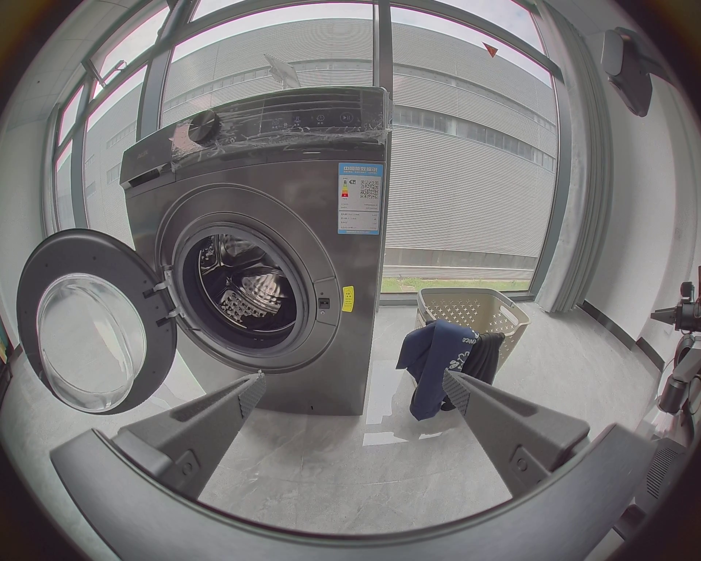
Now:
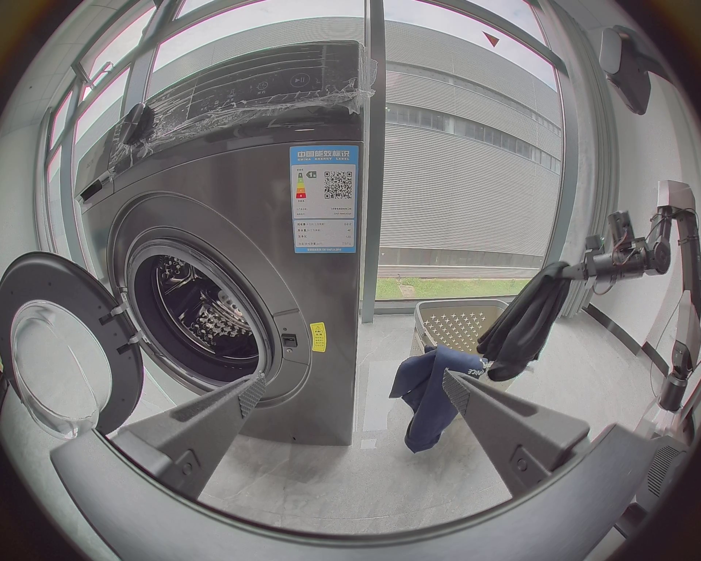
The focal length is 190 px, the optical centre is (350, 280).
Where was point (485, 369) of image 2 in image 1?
[477, 339]
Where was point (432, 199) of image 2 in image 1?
[432, 201]
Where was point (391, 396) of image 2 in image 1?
[398, 367]
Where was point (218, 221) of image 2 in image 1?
[280, 210]
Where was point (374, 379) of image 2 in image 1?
[380, 360]
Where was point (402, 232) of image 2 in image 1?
[406, 233]
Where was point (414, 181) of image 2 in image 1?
[416, 184]
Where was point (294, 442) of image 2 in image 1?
[311, 412]
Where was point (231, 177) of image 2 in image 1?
[294, 179]
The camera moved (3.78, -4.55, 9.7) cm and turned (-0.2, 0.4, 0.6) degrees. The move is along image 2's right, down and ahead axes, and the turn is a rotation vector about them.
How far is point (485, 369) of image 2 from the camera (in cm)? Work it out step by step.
Match in image 1: (477, 339)
Lens distortion: too large to triangulate
Estimated depth ≈ 34.5 cm
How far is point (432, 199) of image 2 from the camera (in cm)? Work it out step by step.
Match in image 1: (432, 201)
Lens distortion: too large to triangulate
Estimated depth ≈ 92.1 cm
